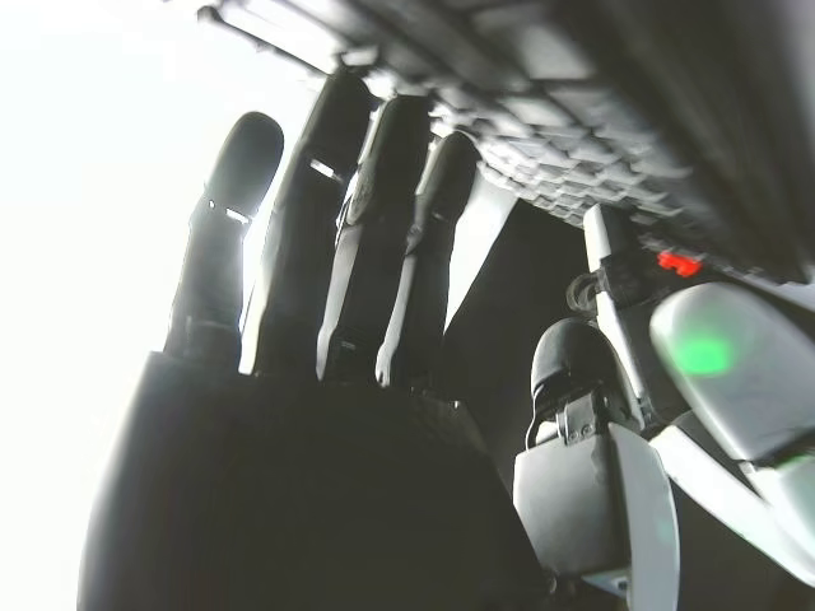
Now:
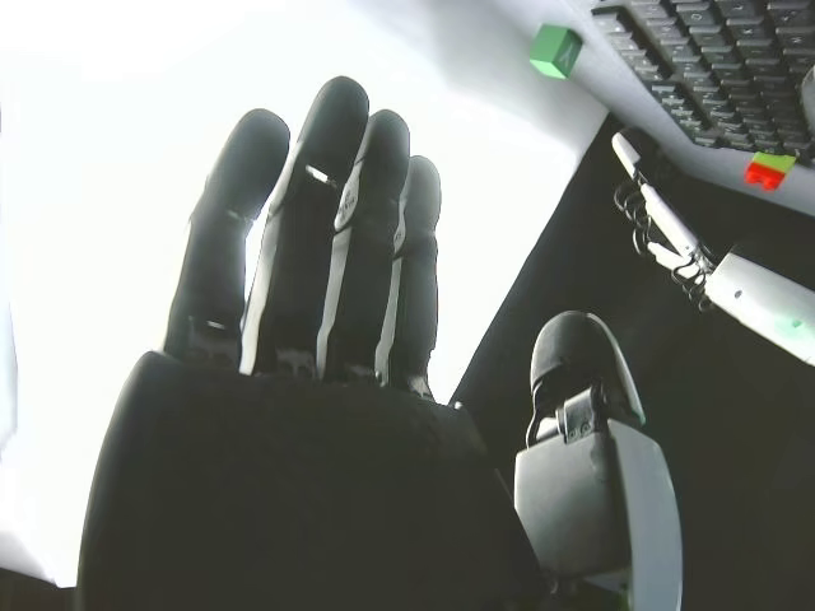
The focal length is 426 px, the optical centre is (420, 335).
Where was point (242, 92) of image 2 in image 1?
[105, 206]
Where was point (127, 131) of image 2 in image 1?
out of view
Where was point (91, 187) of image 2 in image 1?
out of view
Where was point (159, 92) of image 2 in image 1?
[12, 213]
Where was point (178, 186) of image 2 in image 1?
[41, 300]
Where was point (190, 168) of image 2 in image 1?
[53, 282]
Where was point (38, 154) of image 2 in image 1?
out of view
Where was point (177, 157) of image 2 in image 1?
[38, 273]
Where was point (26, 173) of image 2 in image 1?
out of view
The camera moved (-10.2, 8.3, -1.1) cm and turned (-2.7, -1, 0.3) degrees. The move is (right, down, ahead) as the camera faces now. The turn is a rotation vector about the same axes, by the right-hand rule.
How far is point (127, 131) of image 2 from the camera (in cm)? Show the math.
Same point in image 1: out of view, so can't triangulate
Estimated depth: about 32.1 cm
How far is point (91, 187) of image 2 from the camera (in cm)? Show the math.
Same point in image 1: out of view, so can't triangulate
Estimated depth: about 32.5 cm
